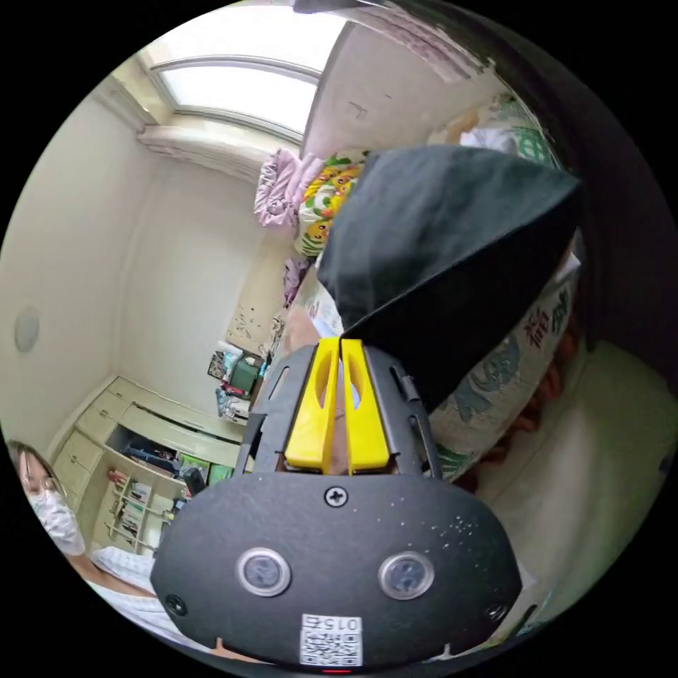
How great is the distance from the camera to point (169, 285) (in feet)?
7.05

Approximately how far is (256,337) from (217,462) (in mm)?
2054

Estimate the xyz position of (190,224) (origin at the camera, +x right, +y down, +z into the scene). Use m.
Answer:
(-2.035, -1.614, 1.944)

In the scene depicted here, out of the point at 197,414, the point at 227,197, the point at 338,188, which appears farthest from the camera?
the point at 197,414

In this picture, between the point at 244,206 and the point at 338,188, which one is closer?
the point at 338,188

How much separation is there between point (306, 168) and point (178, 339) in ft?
9.63

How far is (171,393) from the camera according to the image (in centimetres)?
265.5

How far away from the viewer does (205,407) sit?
2.92 meters

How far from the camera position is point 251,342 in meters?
2.67

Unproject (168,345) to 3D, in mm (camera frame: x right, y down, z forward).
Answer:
(-2695, 36, 2424)

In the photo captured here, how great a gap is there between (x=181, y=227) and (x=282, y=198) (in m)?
2.22

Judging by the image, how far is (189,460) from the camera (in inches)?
83.76

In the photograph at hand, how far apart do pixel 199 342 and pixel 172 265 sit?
121.8 centimetres

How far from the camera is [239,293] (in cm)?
248.7

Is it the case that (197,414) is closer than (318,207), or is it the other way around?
(318,207)

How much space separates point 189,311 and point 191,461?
222.4 centimetres

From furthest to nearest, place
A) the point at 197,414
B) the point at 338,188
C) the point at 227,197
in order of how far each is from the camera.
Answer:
1. the point at 197,414
2. the point at 227,197
3. the point at 338,188

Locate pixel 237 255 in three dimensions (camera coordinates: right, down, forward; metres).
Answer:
(-1.374, -1.177, 2.301)

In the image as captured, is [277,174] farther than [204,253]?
No

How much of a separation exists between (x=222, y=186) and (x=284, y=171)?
75.69 inches

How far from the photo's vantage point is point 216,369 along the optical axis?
108.63 inches

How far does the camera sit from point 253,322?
2.60 metres

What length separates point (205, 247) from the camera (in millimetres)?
2138
